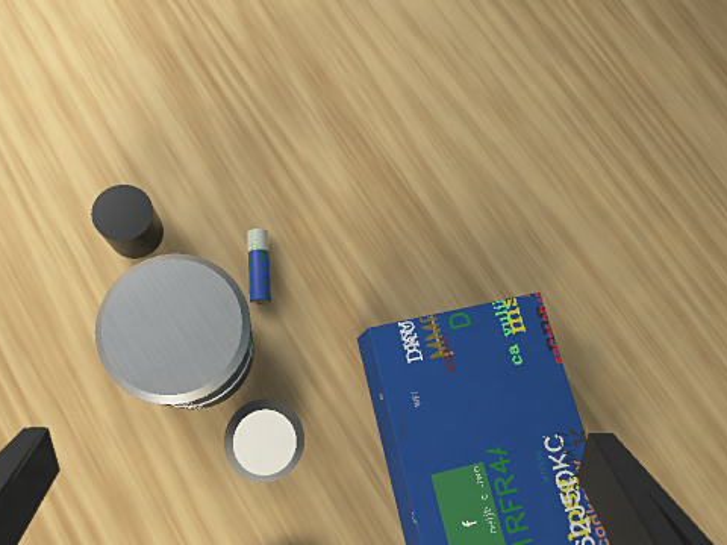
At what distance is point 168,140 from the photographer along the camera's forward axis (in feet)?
1.33

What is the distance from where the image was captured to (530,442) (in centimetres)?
34.7

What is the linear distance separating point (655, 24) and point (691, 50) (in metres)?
0.04

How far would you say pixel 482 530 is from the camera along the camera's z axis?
1.079 ft

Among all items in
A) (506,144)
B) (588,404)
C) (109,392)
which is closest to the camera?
(109,392)

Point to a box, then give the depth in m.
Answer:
[480,427], 0.344 m

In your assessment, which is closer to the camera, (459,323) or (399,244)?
(459,323)

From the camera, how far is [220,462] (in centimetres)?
35.5

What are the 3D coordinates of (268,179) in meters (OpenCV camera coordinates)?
(-0.070, -0.068, 0.410)

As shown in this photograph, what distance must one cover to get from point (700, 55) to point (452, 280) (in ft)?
1.01

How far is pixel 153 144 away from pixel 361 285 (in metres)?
0.18

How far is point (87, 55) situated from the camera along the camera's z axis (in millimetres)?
410

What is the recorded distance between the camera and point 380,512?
365 millimetres

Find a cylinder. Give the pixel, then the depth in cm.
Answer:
(127, 221), 34.4 cm

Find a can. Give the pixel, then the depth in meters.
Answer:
(176, 332), 0.265 meters

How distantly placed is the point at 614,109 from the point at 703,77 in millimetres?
92

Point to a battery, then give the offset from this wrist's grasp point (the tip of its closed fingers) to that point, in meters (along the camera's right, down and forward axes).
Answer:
(259, 267), offset (-0.062, -0.035, 0.278)

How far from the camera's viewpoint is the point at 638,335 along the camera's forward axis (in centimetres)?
42.8

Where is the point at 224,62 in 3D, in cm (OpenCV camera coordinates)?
(-10.7, -16.1, 42.8)

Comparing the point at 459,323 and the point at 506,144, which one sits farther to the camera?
the point at 506,144

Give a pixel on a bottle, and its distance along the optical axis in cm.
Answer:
[264, 441], 26.7 cm

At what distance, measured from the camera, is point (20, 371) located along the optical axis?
34.7 cm
